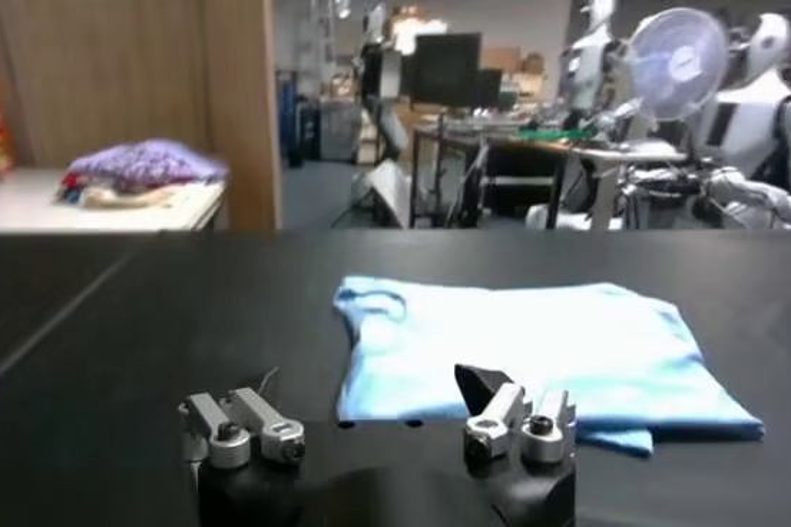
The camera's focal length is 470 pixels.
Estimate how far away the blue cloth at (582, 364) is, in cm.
35.8
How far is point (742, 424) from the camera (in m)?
0.312
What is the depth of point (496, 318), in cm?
44.0
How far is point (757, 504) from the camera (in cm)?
26.2
